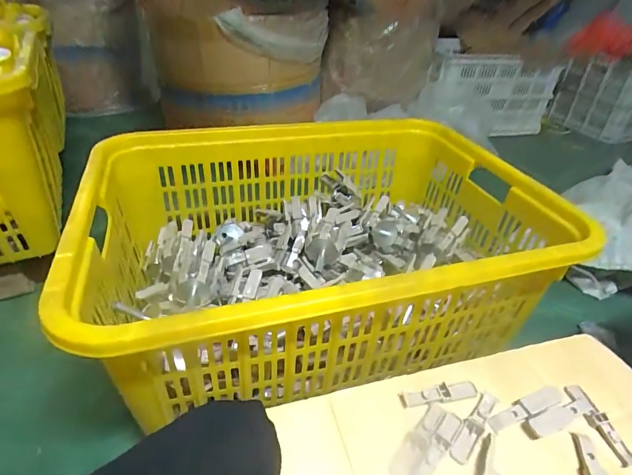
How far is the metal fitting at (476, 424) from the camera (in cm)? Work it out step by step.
Endpoints: (490, 393), (456, 461)
Physical size: about 8.8 cm
Apparent size = sqrt((490 - 456)^2 + (461 - 393)^2) = 76 px
Focal length: about 390 px
Depth = focal length * physical size / apparent size = 390 * 8.8 / 76 = 45.2 cm
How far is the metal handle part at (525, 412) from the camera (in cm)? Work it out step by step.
Endpoints: (488, 424), (561, 391)
Physical size: about 9.5 cm
Apparent size = sqrt((561 - 488)^2 + (424 - 391)^2) = 80 px
Depth = focal length * physical size / apparent size = 390 * 9.5 / 80 = 46.3 cm
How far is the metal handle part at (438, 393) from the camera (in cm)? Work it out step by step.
Endpoints: (399, 399), (476, 388)
Physical size: about 9.6 cm
Apparent size = sqrt((476 - 399)^2 + (399 - 388)^2) = 78 px
Depth = focal length * physical size / apparent size = 390 * 9.6 / 78 = 48.0 cm
